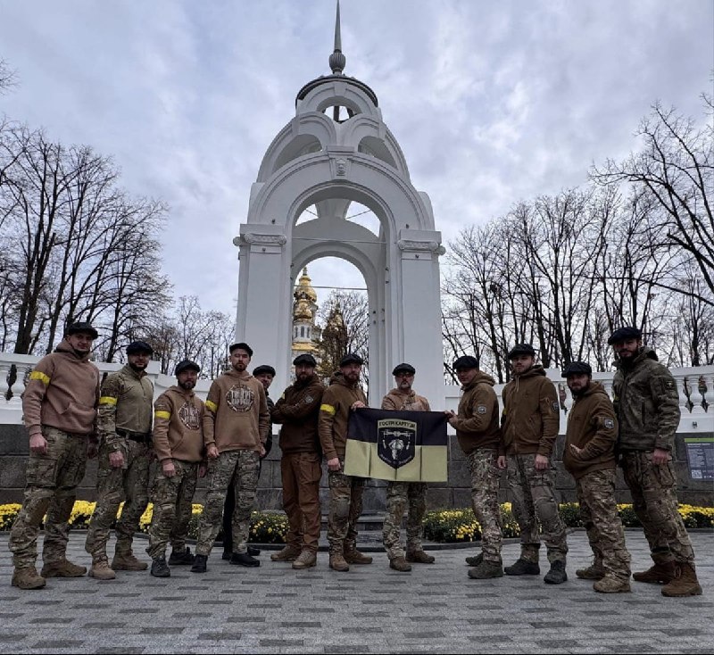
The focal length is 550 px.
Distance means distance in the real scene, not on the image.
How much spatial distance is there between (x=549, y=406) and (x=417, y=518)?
6.48 feet

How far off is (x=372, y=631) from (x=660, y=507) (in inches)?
114

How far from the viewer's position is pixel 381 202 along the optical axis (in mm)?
13211

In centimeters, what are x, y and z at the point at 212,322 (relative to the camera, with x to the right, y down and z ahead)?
(-1031, -35, 3962)

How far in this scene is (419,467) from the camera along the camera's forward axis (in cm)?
600

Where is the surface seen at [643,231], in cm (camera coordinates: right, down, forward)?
(925, -309, 1788)

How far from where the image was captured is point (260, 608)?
154 inches

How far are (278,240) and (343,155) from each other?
2641 millimetres

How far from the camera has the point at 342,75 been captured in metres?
15.3

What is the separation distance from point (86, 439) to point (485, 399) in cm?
387

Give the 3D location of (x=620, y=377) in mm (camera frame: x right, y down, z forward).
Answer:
(2558, 489, 5375)

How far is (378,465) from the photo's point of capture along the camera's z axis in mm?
5953

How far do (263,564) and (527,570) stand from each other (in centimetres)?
271

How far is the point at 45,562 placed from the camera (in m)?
4.96

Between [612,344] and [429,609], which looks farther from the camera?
[612,344]

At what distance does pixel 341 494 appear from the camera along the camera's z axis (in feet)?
19.3

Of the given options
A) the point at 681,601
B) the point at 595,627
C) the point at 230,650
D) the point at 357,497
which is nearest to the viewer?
the point at 230,650

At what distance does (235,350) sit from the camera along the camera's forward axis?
6.02m

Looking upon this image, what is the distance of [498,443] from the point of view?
5680mm

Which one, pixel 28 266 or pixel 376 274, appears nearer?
pixel 376 274

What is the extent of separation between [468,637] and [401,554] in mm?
2434

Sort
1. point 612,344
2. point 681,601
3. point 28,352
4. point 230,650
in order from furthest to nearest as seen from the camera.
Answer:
point 28,352
point 612,344
point 681,601
point 230,650

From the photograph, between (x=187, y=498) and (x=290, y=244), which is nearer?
(x=187, y=498)
